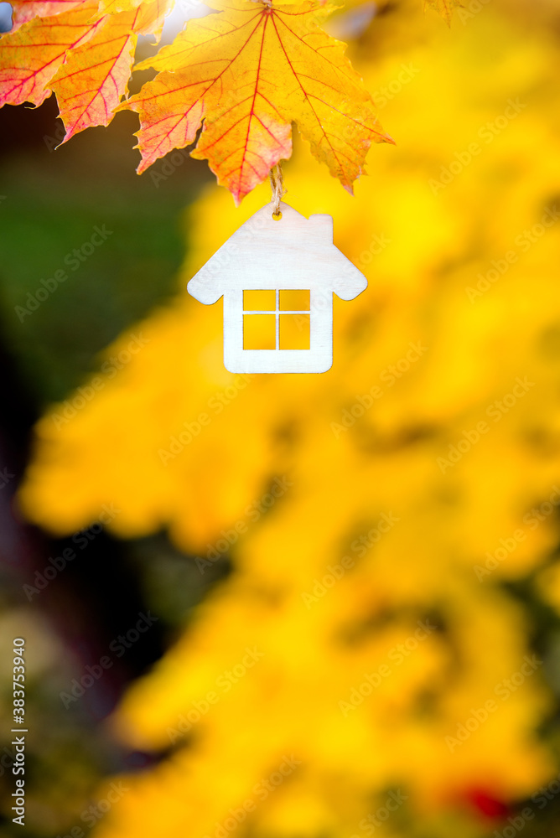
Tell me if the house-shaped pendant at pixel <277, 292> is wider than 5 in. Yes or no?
no
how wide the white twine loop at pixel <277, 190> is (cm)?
Roughly 0.4 cm.
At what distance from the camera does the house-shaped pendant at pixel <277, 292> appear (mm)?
287 mm from the camera.
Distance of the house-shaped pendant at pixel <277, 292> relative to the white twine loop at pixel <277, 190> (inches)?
The distance is about 1.6 in.
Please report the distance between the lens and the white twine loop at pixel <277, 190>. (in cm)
The camera is 26.1 cm from the white twine loop at pixel <277, 190>.
